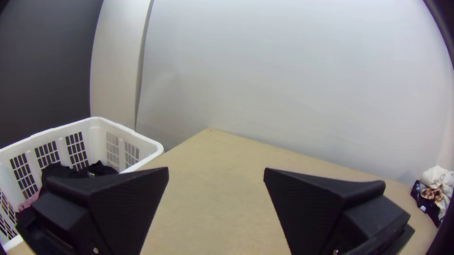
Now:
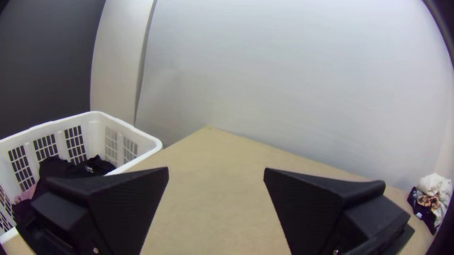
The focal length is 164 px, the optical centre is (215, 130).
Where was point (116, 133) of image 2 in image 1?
[117, 138]
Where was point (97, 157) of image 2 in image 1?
[99, 162]
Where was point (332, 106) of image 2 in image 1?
[332, 104]
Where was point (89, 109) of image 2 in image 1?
[89, 114]
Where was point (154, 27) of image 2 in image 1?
[151, 30]
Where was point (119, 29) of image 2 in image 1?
[116, 33]
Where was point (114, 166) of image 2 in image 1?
[117, 171]
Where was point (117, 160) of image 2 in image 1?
[120, 165]
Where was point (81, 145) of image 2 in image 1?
[82, 151]
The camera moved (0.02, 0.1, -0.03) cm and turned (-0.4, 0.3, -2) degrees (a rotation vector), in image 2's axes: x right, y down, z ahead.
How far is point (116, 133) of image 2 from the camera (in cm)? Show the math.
In image 1: (117, 138)
Lens distortion: too large to triangulate
Depth by eye ≈ 49.7 cm
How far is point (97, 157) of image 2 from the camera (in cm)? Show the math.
In image 1: (99, 162)
Lens distortion: too large to triangulate
Depth by eye ≈ 54.1 cm
